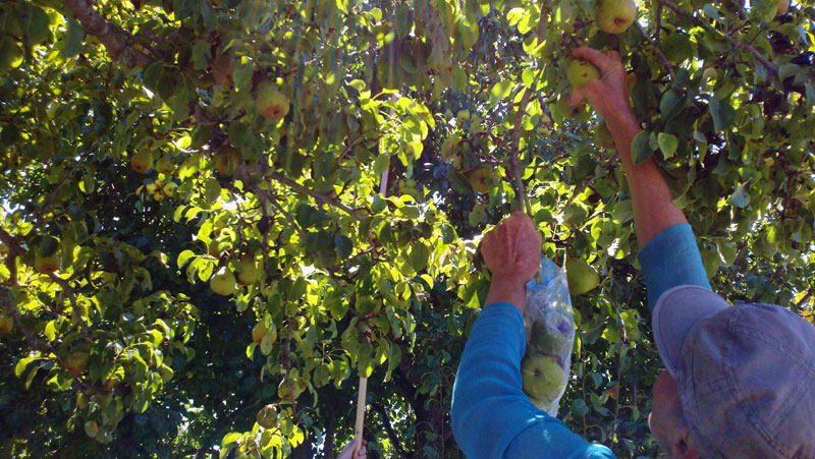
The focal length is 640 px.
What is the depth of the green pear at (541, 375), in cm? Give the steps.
Edges: (543, 354), (543, 401)
Real span: about 10.6 cm
Span in the image = 401 - 354 = 47 px
Depth = focal length * real span / span in the image = 640 * 10.6 / 47 = 144.3 cm
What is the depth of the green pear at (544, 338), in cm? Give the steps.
Edges: (526, 343), (562, 343)
Real span: about 8.3 cm
Span in the image = 562 - 526 = 36 px
Depth = focal length * real span / span in the image = 640 * 8.3 / 36 = 147.6 cm
